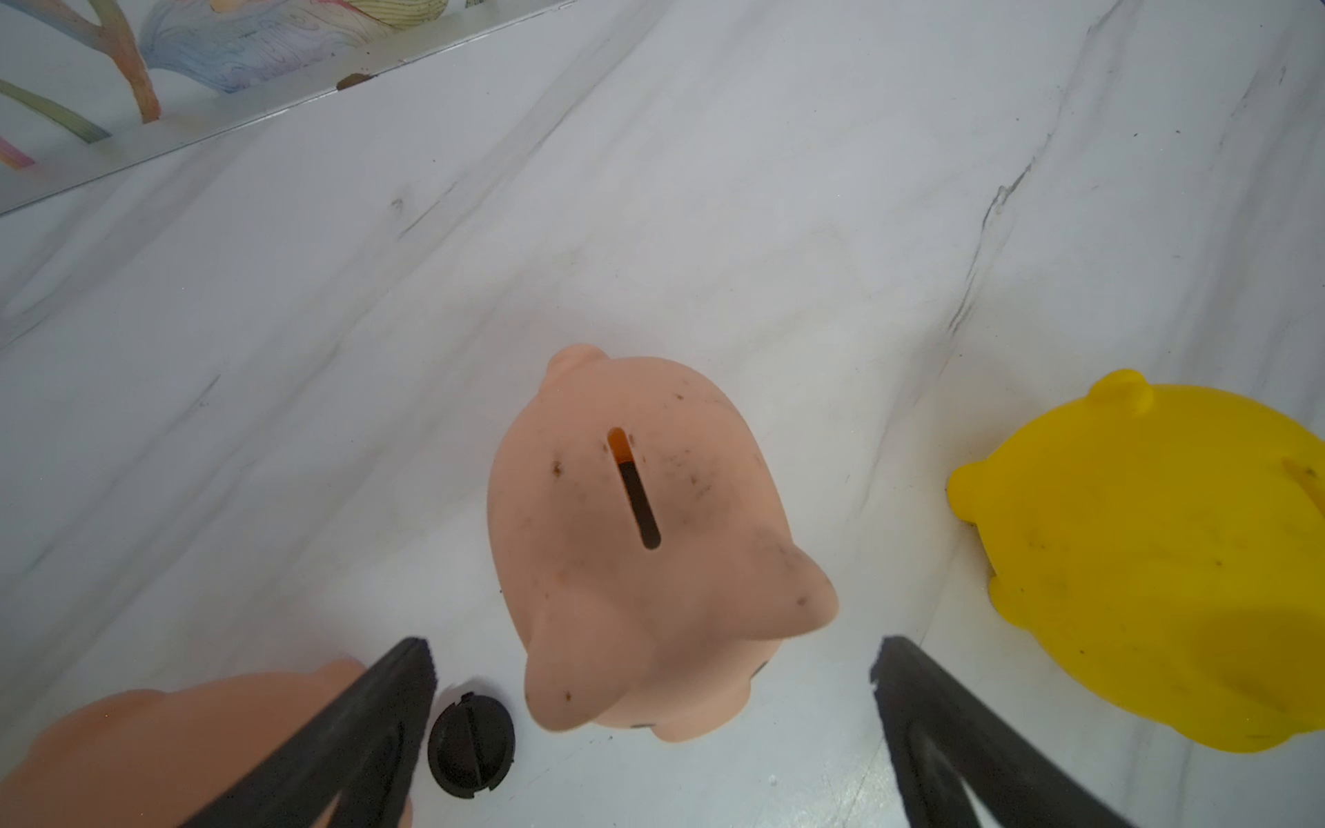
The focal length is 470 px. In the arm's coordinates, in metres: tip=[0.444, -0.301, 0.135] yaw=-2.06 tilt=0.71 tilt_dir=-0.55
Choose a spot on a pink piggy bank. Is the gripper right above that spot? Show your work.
Pink piggy bank: at (660, 582)
Going straight down, the gripper lands at: (653, 645)
Offset right in the picture: about 0.001 m
Offset up in the picture: about 0.014 m
Picture right, in the arm's axes = (cos(yaw), sin(yaw)) = (cos(-2.06), sin(-2.06)) = (-0.470, -0.883)
Picture up, in the arm's axes = (-sin(yaw), cos(yaw)) = (0.883, -0.470)
Move = offset right * picture right + offset up * picture up = 0.001 * (-0.470, -0.883) + 0.014 * (0.883, -0.470) = (0.012, -0.007) m
Target = tip + move = (0.444, -0.301) + (0.012, -0.007) = (0.456, -0.308) m
Distance to move = sqrt(0.012^2 + (-0.007)^2) = 0.014 m
Lined up (within 0.02 m)? 0.014 < 0.02, so yes
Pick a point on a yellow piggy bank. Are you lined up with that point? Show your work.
Yellow piggy bank: at (1147, 507)
Going straight down, the gripper lands at: (653, 645)
Offset right in the picture: about 0.157 m
Offset up in the picture: about 0.030 m
Picture right, in the arm's axes = (cos(yaw), sin(yaw)) = (cos(-2.06), sin(-2.06)) = (-0.470, -0.883)
Picture up, in the arm's axes = (-sin(yaw), cos(yaw)) = (0.883, -0.470)
Move = offset right * picture right + offset up * picture up = 0.157 * (-0.470, -0.883) + 0.030 * (0.883, -0.470) = (-0.047, -0.153) m
Target = tip + move = (0.444, -0.301) + (-0.047, -0.153) = (0.397, -0.454) m
Distance to move = sqrt((-0.047)^2 + (-0.153)^2) = 0.160 m
Lined up (within 0.02 m)? 0.160 >= 0.02, so no
